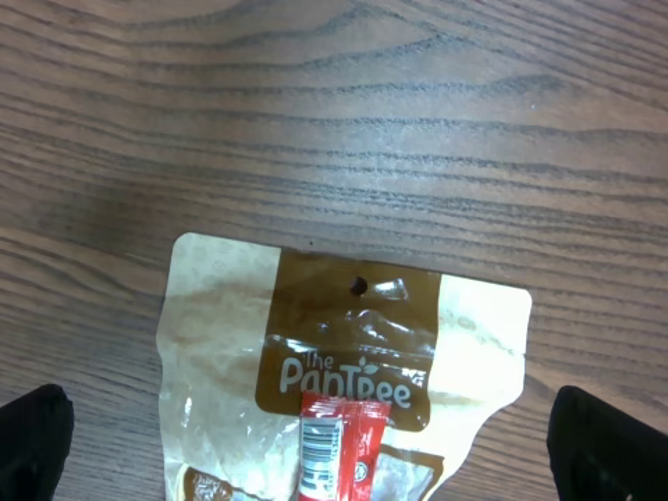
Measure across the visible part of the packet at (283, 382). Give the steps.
Real span ≈ 14.1 cm
Edges: (161, 363), (489, 414)
Span in the image = √((489 - 161)² + (414 - 363)²) = 332 px
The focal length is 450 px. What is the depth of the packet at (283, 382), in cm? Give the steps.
Distance from the camera = focal length × real span / span in the image = 450 × 14.1 / 332 = 19.1 cm
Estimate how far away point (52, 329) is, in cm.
19.3
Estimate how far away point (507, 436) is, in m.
0.216
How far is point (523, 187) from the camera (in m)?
0.192
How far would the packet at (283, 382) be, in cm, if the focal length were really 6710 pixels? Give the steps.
Distance from the camera = focal length × real span / span in the image = 6710 × 14.1 / 332 = 285.0 cm
